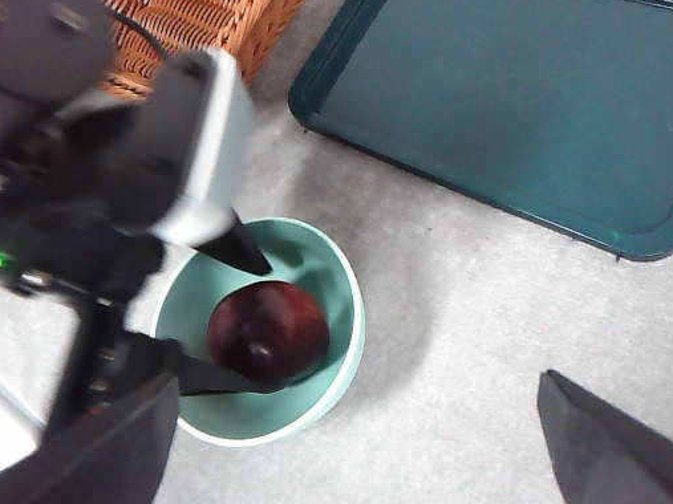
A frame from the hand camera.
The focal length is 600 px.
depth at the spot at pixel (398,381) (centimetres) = 33.0
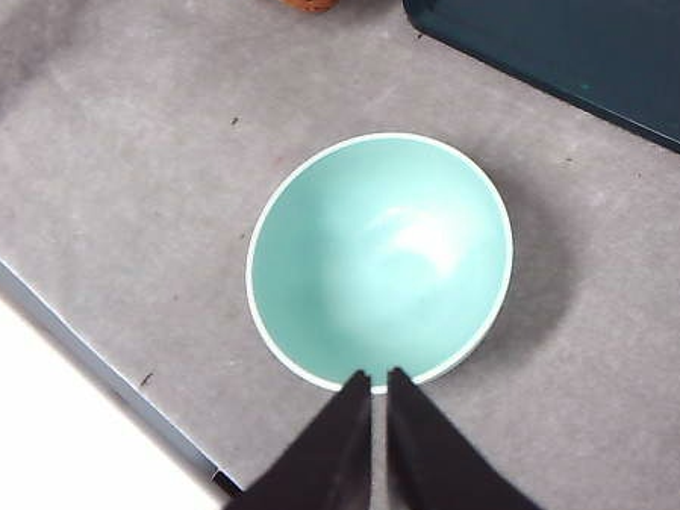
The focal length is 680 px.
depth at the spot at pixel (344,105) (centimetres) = 39.6
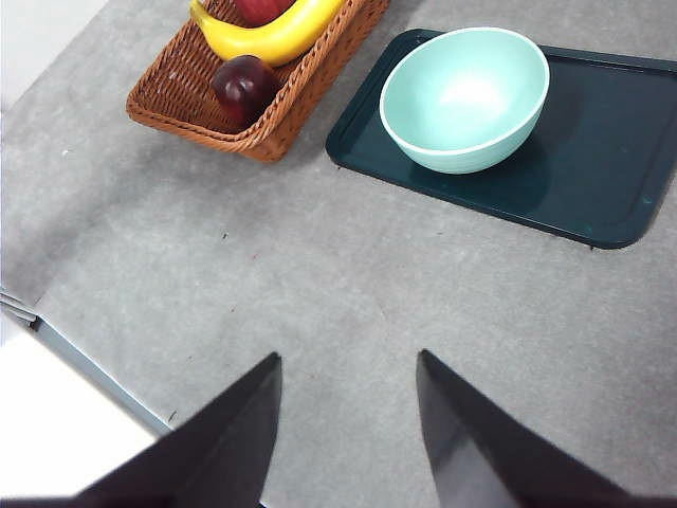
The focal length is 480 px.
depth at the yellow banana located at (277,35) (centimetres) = 46.9
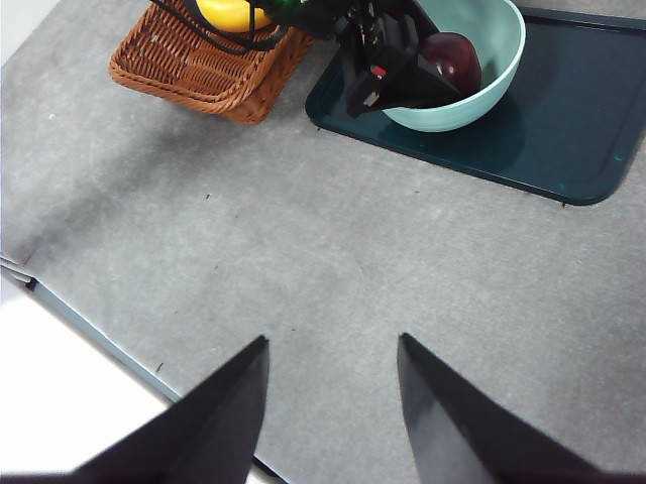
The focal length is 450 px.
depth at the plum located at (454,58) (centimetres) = 32.2
